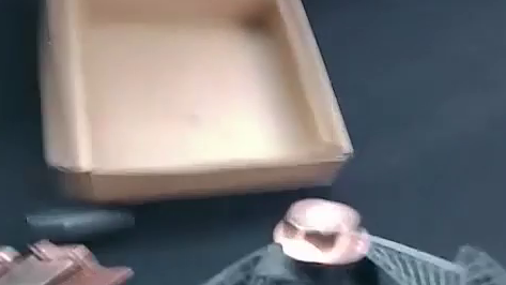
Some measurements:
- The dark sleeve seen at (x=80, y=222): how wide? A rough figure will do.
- Somewhere near 15 millimetres.
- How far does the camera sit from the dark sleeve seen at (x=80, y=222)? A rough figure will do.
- It's roughly 250 millimetres from the lens.
